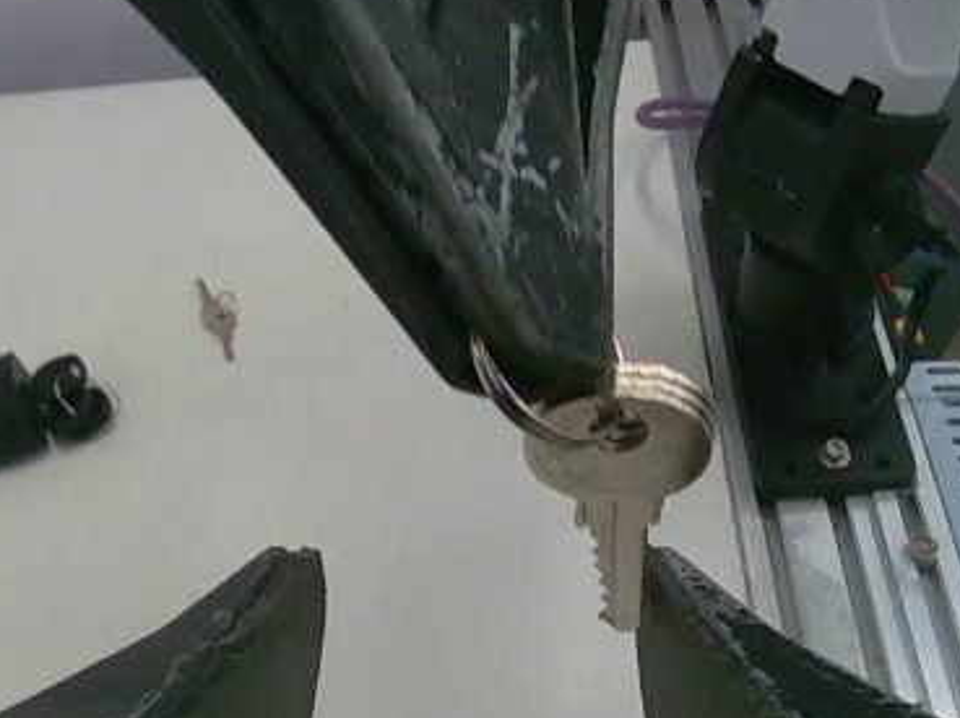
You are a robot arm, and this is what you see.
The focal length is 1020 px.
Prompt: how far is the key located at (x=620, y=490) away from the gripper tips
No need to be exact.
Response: 2 inches

